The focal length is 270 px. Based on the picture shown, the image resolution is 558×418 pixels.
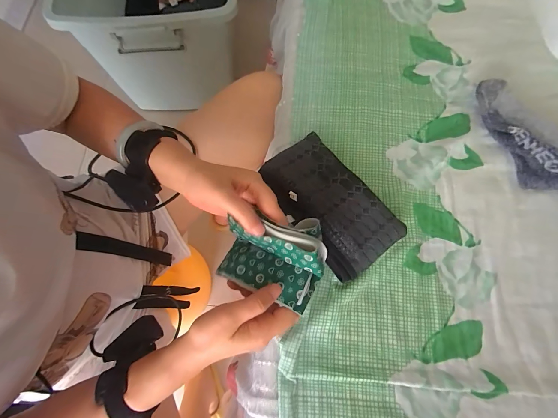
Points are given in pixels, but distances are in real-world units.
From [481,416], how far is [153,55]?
2.915ft

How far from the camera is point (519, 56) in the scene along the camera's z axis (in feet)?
1.523

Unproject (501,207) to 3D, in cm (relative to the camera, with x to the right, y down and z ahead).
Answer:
(31.2, -0.2, 39.4)

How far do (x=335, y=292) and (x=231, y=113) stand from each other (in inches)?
12.49

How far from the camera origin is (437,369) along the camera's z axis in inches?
12.85

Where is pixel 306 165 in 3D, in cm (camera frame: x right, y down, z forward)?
(3.5, -5.6, 36.1)

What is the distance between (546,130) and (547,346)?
28.8 centimetres

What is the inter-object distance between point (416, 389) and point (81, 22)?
0.888 m

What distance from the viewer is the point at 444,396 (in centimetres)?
31.9

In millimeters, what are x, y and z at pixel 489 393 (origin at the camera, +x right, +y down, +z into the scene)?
(246, 217, 319)

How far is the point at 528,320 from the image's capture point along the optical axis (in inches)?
13.93

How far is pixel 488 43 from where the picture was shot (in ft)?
1.542

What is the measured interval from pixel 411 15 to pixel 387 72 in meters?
0.134

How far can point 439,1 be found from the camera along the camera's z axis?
1.635ft

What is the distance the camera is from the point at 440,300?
1.158 feet

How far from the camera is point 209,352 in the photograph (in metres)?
0.255

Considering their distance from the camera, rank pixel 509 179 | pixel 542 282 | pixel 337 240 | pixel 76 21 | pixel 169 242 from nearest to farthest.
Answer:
pixel 337 240 < pixel 542 282 < pixel 509 179 < pixel 169 242 < pixel 76 21

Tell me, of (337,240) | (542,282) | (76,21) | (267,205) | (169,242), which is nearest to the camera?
(267,205)

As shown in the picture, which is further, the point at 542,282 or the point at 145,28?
the point at 145,28

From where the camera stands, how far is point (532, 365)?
0.334m

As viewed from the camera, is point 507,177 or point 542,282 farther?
point 507,177

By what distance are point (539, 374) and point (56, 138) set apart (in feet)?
3.315

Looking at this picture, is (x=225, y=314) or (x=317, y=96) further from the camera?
(x=317, y=96)
